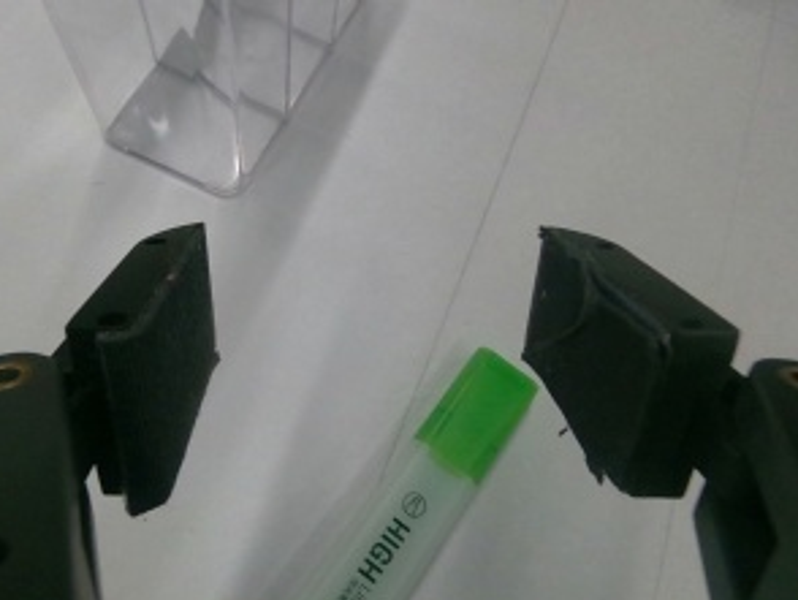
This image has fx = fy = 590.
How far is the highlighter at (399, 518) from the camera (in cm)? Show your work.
Real span ≈ 2.4 cm
Edges: (373, 498), (438, 547)
Span in pixels = √((438 − 373)² + (547 − 498)²) = 81 px
Depth = focal length × real span ÷ span in pixels = 590 × 2.4 ÷ 81 = 17.5 cm
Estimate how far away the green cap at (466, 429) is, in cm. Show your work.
Real span ≈ 4.0 cm
Edges: (443, 465), (511, 363)
Span in pixels = √((511 − 443)² + (465 − 363)²) = 123 px
Depth = focal length × real span ÷ span in pixels = 590 × 4.0 ÷ 123 = 19.2 cm
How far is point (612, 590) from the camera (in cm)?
18.2
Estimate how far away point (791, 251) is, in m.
0.231
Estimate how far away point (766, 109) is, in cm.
25.6
